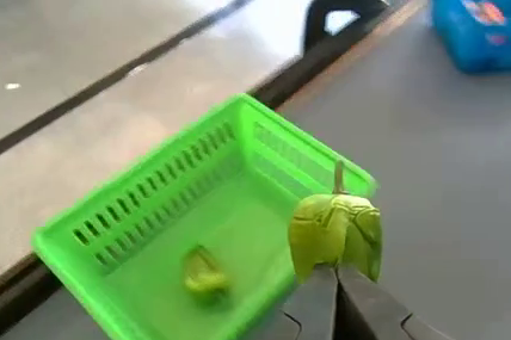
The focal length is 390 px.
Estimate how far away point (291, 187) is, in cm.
26.8
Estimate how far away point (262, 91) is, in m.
0.323
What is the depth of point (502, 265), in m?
0.255
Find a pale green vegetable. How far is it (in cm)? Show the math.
Location: (334, 226)
Opposite edges: (291, 220), (379, 221)
Size in the image = √((379 - 291)² + (221 - 220)²) = 88 px
Real size ≈ 2.7 cm
Depth = focal length × real size / size in the image = 390 × 2.7 / 88 = 12.0 cm
